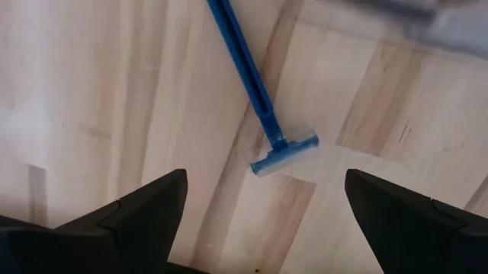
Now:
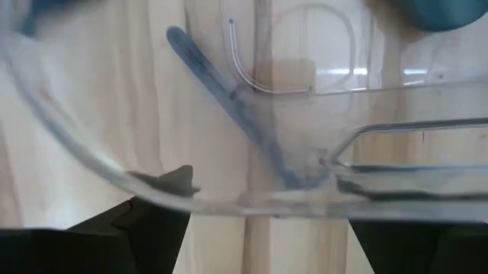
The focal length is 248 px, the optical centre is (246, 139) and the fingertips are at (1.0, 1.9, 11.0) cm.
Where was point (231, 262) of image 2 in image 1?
[200, 199]
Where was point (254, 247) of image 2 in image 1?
[223, 195]
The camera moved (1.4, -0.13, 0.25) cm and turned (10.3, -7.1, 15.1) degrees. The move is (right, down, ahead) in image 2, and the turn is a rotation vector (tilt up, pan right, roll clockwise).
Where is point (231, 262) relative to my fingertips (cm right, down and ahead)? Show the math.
Same point in image 1: (200, 199)
Lens distortion: small
With the camera's turn undone = (200, 199) rotated by (-10.3, 7.1, -15.1) degrees = (253, 254)
Shift in x = 253 − 231 = 22 px
Pixels from centre = 253 − 246 = 7 px
Depth = (focal length × move right − pixels from centre × move ahead) / shift = (248 × 1.4 − 7 × 0.25) / 22 = (347.2 − 1.75) / 22 = 345.45 / 22 = 15.7 cm
Right of the camera = (x − centre x) × depth / focal length = (231 − 246) × 15.7 / 248 = -0.9 cm
Down from the camera = (y − centre y) × depth / focal length = (262 − 139) × 15.7 / 248 = 7.8 cm
Offset = (right, down, depth) − fingertips = (-0.9, 7.8, 15.7) − (1.0, 1.9, 11.0) = (-1.9, 5.9, 4.7) cm
Between the fingers? no
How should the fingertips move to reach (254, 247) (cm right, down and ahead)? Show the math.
Same point in image 1: (223, 195)
Lens distortion: small
With the camera's turn undone = (223, 195) rotated by (-10.3, 7.1, -15.1) degrees = (275, 244)
Shift in x = 275 − 254 = 21 px
Pixels from centre = 275 − 246 = 29 px
Depth = (focal length × move right − pixels from centre × move ahead) / shift = (248 × 1.4 − 29 × 0.25) / 21 = (347.2 − 7.25) / 21 = 339.95 / 21 = 16.2 cm
Right of the camera = (x − centre x) × depth / focal length = (254 − 246) × 16.2 / 248 = 0.5 cm
Down from the camera = (y − centre y) × depth / focal length = (247 − 139) × 16.2 / 248 = 7.1 cm
Offset = (right, down, depth) − fingertips = (0.5, 7.1, 16.2) − (1.0, 1.9, 11.0) = (-0.5, 5.2, 5.2) cm
Between the fingers? no
